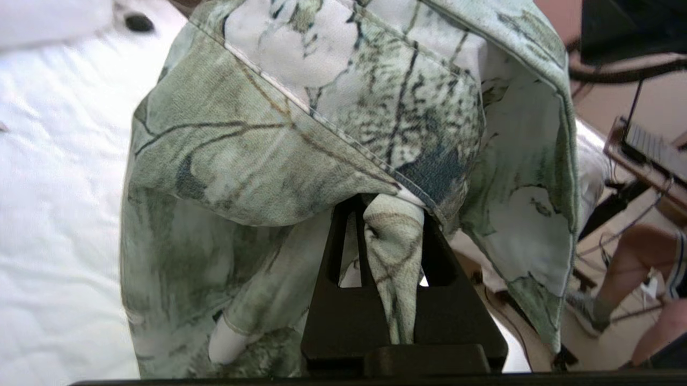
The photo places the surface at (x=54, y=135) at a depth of 55.9 cm.
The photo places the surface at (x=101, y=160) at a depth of 56.2 cm.
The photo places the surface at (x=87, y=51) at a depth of 70.4 cm.
